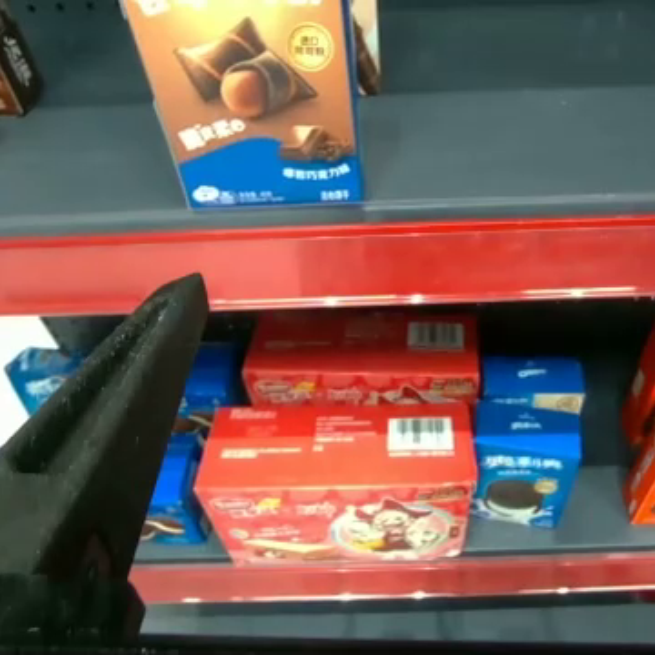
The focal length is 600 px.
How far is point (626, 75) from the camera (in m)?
0.388
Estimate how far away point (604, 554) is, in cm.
61.4
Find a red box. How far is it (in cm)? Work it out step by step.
Position in the image: (330, 483)
Opposite edges: (195, 487), (475, 482)
Size in pixels = √((475 - 195)² + (487 - 482)²) = 280 px
Actual size ≈ 25.6 cm
Depth = focal length · actual size / size in pixels = 600 · 25.6 / 280 = 54.9 cm
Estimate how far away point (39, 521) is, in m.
0.072
